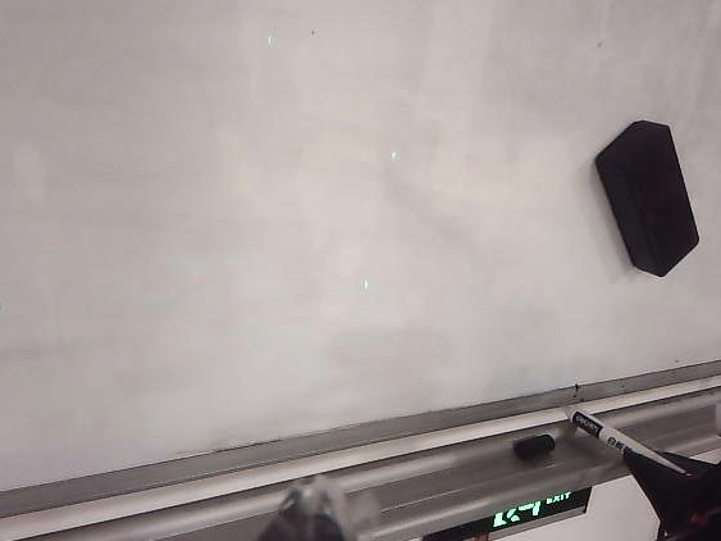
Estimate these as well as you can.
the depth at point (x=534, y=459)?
48.1 centimeters
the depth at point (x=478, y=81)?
36.5 centimeters
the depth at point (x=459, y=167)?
38.2 centimeters
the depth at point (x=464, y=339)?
44.2 centimeters
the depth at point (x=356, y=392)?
41.6 centimeters
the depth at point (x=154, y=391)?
34.9 centimeters
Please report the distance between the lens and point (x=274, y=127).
32.0 centimeters
